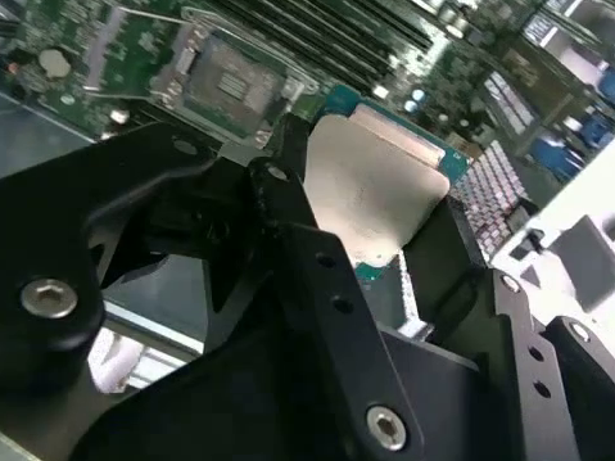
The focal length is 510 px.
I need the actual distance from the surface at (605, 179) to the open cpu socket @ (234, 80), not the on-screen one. 9.6in
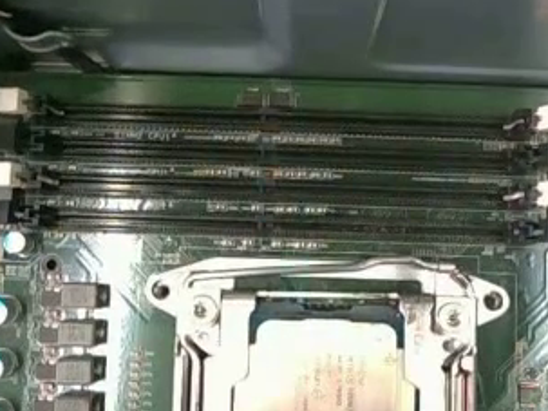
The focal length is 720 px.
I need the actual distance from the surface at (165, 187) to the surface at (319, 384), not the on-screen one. 2.8in
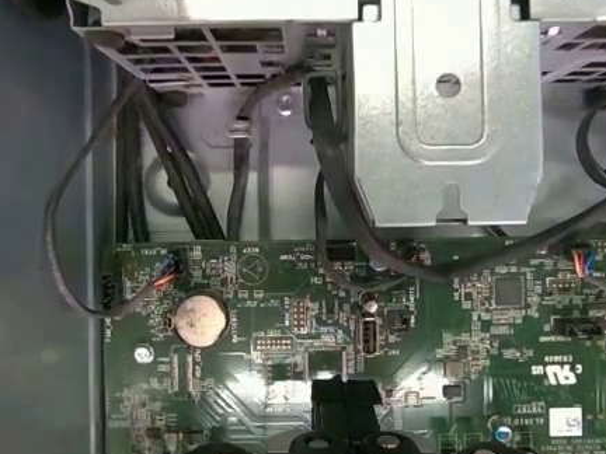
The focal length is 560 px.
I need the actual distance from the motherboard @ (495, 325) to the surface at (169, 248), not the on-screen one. 5.3in
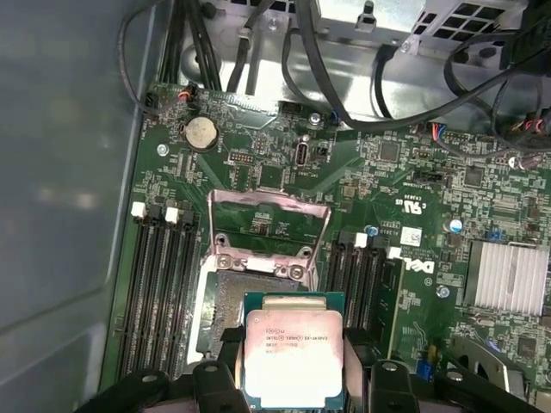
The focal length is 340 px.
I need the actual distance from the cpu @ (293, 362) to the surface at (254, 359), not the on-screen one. 0.7in
